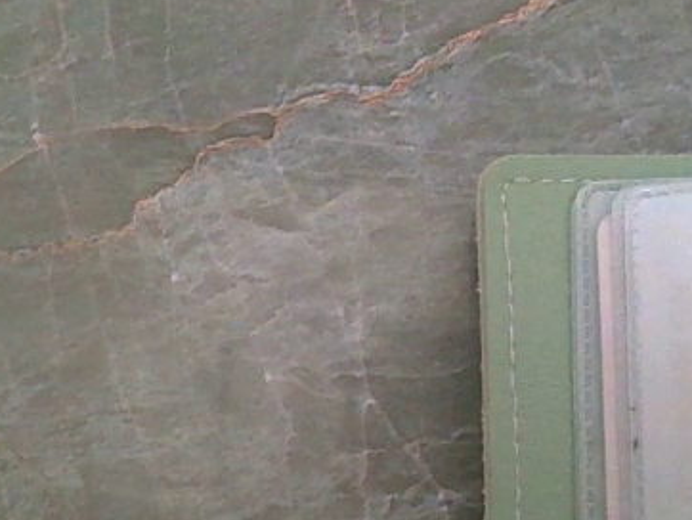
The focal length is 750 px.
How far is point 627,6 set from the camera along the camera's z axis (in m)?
0.112

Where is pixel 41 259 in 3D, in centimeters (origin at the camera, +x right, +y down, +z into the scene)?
(-4.6, 0.0, 11.6)

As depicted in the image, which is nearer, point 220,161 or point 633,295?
point 633,295

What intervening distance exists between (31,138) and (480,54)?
70mm

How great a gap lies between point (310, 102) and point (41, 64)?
4.3 centimetres

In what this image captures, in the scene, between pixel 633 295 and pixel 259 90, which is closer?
pixel 633 295

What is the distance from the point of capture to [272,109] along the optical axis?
4.56 inches

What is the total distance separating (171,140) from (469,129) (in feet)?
0.147

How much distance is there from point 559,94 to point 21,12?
8.4cm

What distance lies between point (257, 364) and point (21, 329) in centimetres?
3.7

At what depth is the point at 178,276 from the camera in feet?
0.370

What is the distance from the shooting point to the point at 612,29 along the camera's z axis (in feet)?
0.368

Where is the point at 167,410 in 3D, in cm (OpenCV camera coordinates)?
(-2.6, 2.2, 10.9)

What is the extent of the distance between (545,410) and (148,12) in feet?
0.278

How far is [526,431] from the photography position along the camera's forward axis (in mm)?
100

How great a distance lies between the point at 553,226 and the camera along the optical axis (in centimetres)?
10.6

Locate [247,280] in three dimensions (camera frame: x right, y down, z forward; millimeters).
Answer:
(-14, 3, 111)

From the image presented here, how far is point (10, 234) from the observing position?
0.385 ft

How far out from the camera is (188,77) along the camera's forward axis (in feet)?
0.389

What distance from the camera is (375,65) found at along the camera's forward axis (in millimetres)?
115
